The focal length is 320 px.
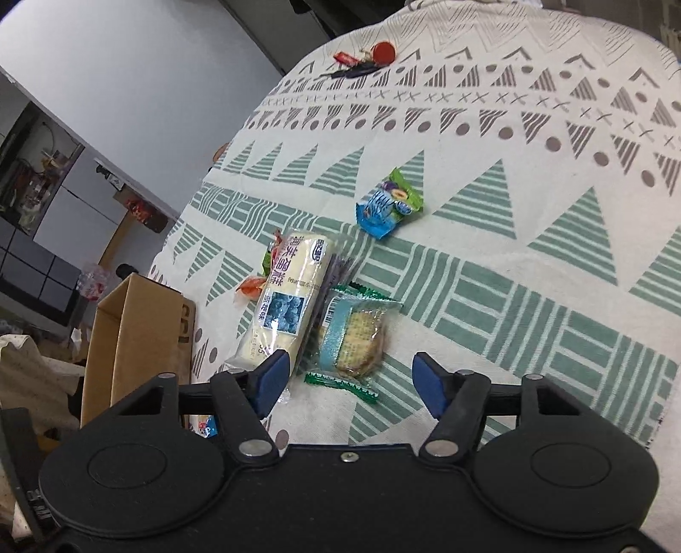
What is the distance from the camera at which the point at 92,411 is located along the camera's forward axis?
0.304m

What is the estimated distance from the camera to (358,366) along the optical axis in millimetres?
212

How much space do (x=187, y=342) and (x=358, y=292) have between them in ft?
0.784

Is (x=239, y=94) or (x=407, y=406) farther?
(x=239, y=94)

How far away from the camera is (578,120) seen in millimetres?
213

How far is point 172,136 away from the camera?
3.963ft

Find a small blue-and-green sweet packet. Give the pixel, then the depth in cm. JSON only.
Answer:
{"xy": [390, 204], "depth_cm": 25.6}

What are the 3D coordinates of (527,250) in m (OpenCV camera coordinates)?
(0.126, -0.021, 0.200)

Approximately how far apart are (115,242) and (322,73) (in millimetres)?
2460

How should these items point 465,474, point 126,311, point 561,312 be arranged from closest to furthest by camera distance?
1. point 465,474
2. point 561,312
3. point 126,311

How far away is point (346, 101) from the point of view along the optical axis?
410 mm

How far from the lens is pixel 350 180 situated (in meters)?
0.332

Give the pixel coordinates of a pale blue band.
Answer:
(336, 332)

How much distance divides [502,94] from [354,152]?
7.30 inches

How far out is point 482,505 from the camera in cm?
4.0

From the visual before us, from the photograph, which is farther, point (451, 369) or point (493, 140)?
point (493, 140)

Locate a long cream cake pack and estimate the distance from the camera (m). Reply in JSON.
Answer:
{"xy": [287, 294], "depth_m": 0.237}

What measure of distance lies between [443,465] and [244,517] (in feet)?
0.123

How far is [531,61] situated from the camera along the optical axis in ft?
0.886

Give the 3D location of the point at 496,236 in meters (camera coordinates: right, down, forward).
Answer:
(0.109, -0.032, 0.217)
